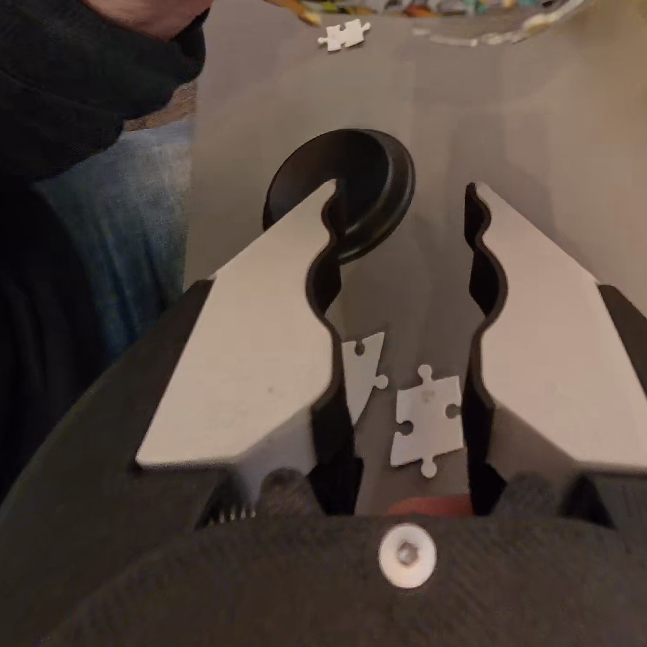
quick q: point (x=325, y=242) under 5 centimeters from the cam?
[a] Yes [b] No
[b]
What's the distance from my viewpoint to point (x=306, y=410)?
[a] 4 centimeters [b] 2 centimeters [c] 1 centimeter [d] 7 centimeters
[d]
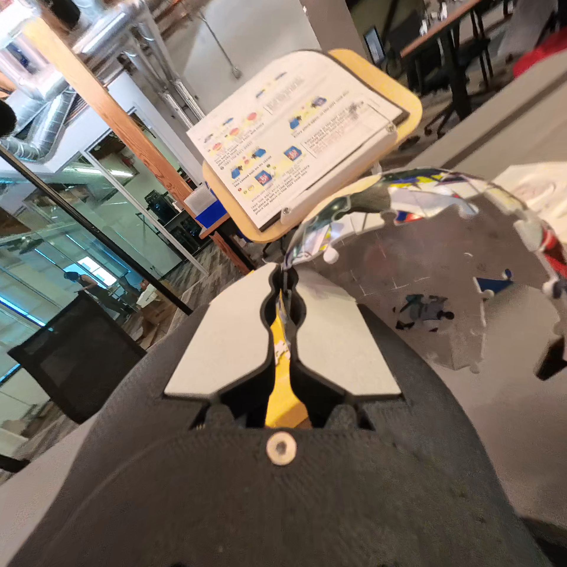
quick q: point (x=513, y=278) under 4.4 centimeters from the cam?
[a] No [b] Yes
[a]
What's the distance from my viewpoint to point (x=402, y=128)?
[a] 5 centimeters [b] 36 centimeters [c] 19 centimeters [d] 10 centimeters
[b]
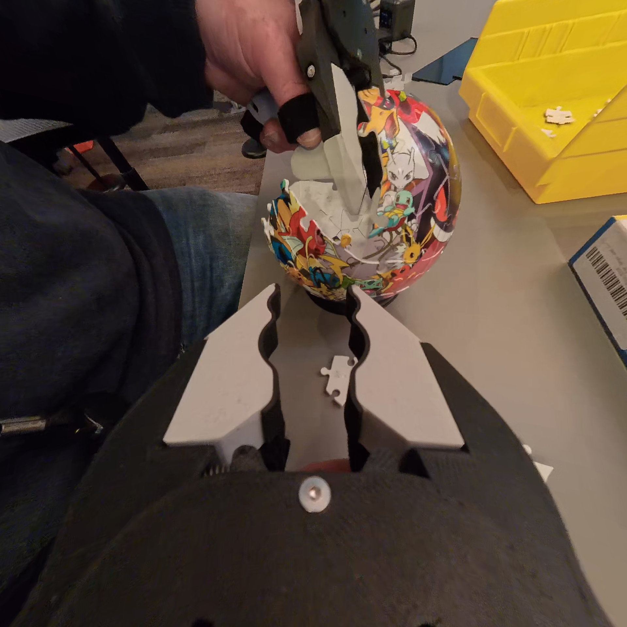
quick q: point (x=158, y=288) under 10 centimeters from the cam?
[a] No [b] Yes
[a]
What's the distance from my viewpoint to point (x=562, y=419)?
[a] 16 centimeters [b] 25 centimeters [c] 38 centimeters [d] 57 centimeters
[a]
